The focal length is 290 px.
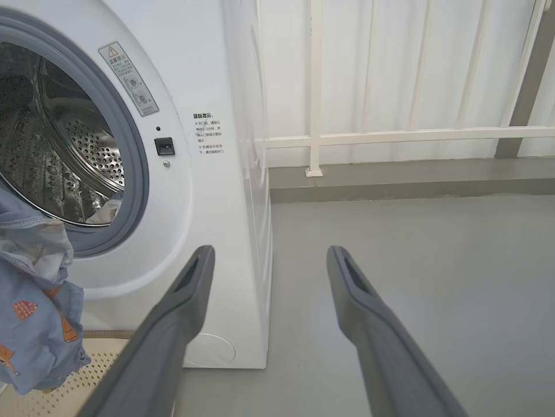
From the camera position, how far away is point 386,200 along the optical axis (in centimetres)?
108.5

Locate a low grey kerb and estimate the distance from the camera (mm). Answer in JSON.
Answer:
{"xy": [441, 179], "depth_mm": 1088}

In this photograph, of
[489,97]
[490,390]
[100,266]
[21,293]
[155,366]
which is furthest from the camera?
[489,97]

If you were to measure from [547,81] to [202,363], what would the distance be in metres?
1.455

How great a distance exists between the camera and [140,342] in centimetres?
6.4

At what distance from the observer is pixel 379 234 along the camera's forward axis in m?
0.897

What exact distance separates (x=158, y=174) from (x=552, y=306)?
0.843 meters

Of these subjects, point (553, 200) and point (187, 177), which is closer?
point (187, 177)

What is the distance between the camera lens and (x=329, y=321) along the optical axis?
633 mm

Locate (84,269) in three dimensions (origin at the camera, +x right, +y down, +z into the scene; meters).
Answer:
(-0.311, 0.098, 0.434)

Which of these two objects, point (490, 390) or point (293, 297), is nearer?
point (490, 390)

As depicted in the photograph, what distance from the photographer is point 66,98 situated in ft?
1.951

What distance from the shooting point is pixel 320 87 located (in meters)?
0.976

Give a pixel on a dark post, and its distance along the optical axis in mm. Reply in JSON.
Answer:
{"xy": [531, 75], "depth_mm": 1005}

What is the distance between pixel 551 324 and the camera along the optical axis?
0.582 metres

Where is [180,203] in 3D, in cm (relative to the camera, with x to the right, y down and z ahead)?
(-13.0, -0.6, 37.2)

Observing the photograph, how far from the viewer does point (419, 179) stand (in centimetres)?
108.8

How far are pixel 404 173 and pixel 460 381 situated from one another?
0.801 meters

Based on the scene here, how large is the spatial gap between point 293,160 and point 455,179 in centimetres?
61.4
